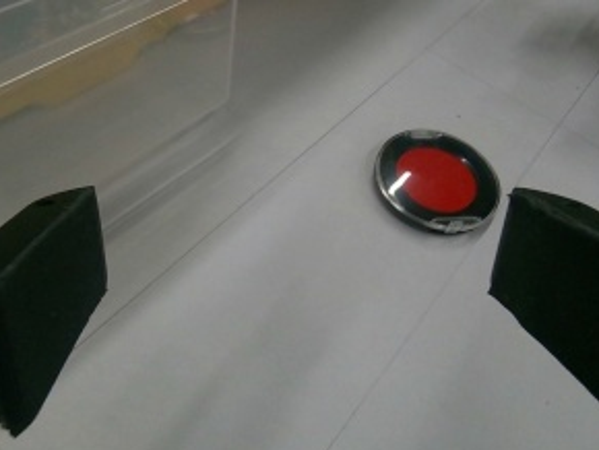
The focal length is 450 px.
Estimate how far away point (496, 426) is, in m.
0.168
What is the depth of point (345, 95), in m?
0.256
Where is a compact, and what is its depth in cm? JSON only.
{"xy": [436, 176], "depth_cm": 22.0}
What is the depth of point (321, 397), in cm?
16.6
